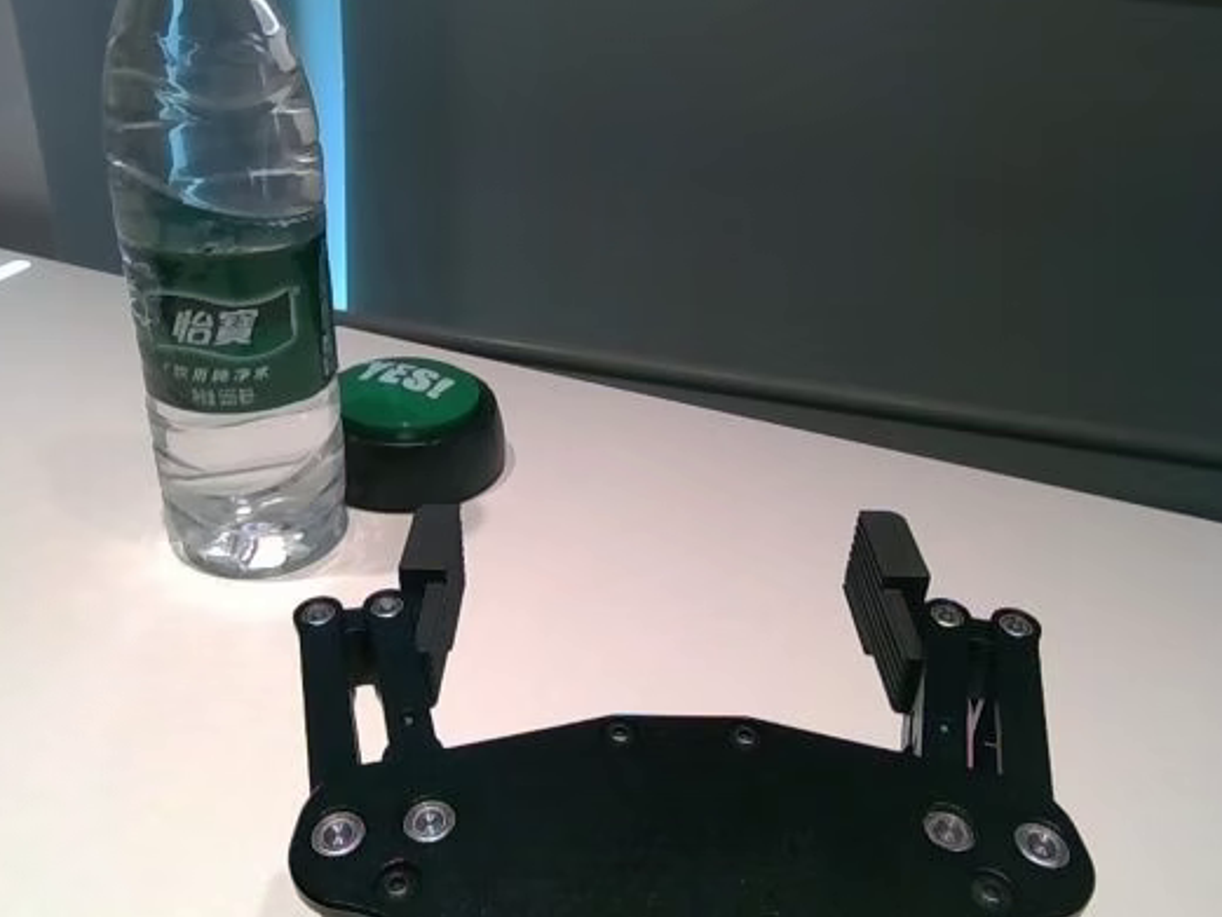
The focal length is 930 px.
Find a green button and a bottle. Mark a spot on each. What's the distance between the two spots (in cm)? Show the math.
Green button: at (395, 399), depth ≈ 38.1 cm
Bottle: at (212, 130), depth ≈ 25.6 cm
Offset across the image ≈ 7.6 cm
Depth offset = 38.1 − 25.6 = 12.5 cm
Total distance = √(offset across the image² + depth offset²) = √(7.6² + 12.5²) = 14.6 cm
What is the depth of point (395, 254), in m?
1.05
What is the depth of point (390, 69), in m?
0.95
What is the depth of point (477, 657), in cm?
30.8
